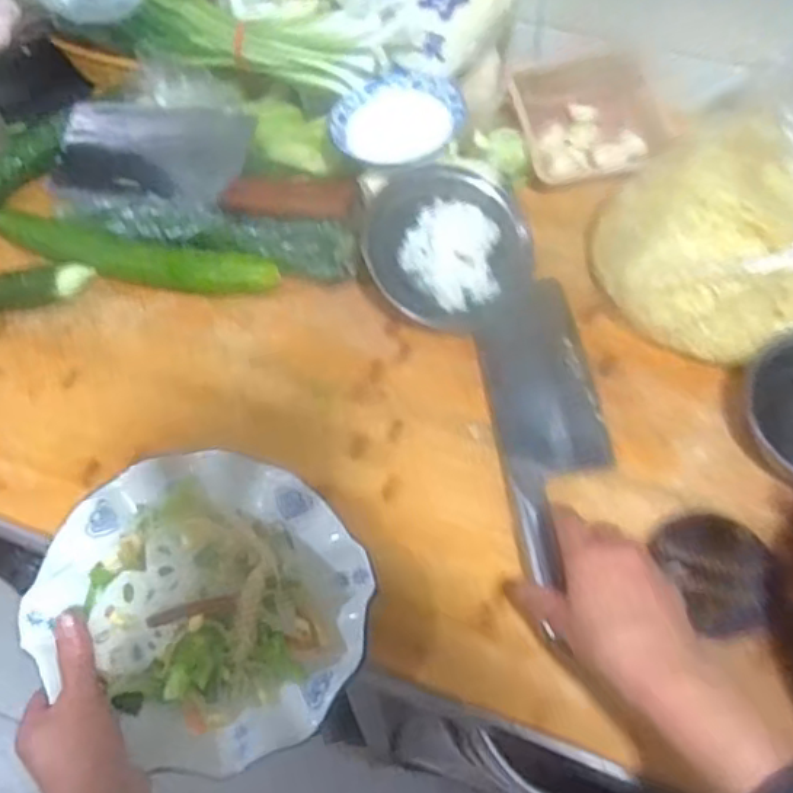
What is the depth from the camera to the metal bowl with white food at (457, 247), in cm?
69.0
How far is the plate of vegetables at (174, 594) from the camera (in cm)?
54.6
